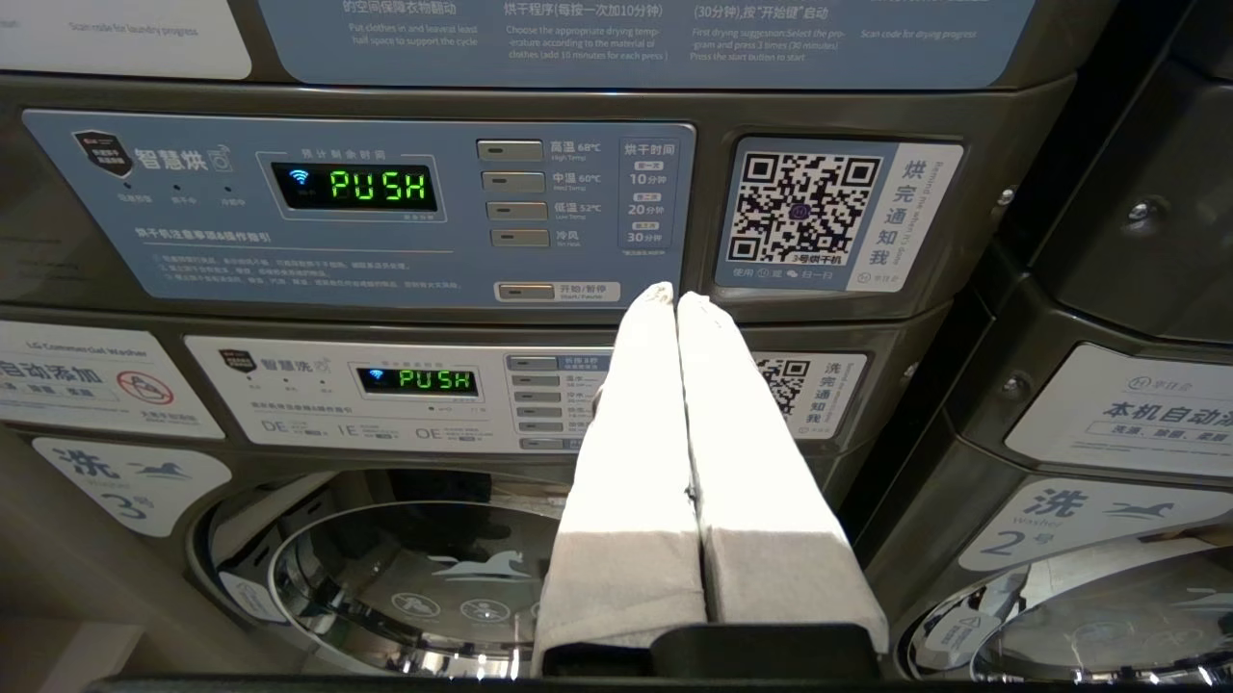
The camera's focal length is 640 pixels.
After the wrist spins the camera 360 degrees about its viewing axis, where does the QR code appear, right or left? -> right
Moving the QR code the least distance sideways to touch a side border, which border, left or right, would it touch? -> right
